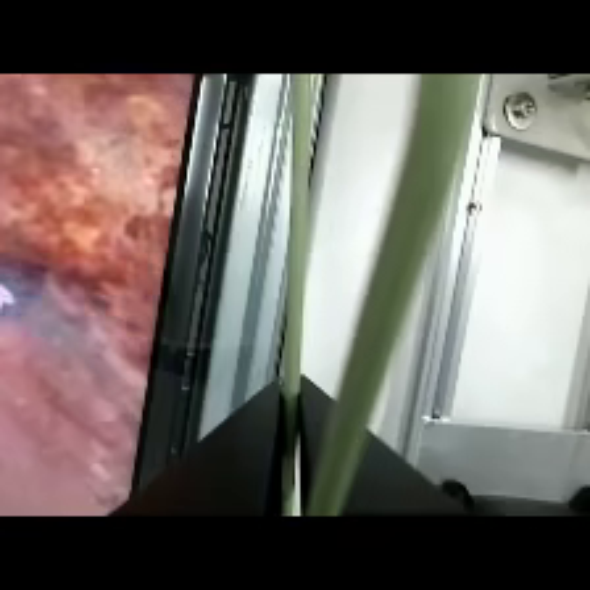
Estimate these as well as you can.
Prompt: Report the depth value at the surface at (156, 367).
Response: Close to 33.0 centimeters.

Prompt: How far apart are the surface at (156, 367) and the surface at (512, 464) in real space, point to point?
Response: It's about 21.8 centimeters.

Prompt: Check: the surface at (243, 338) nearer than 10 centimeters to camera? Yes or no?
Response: no

